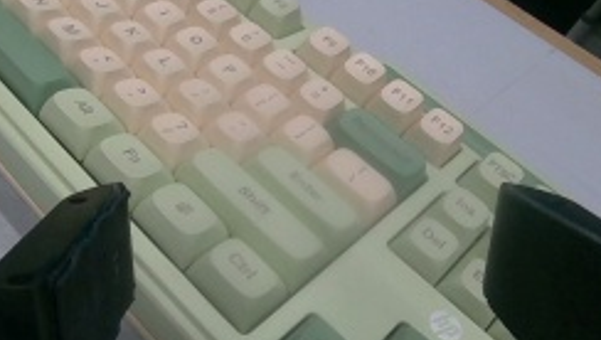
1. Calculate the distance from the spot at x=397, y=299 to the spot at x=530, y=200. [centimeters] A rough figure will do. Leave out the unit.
7
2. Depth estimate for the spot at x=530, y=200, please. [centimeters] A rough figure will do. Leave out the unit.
9
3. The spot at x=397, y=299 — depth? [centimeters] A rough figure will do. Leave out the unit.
16
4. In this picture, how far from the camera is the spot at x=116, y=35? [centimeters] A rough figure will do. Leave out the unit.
19
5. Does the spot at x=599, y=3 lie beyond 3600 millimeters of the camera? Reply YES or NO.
NO
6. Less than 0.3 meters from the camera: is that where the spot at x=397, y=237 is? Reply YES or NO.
YES
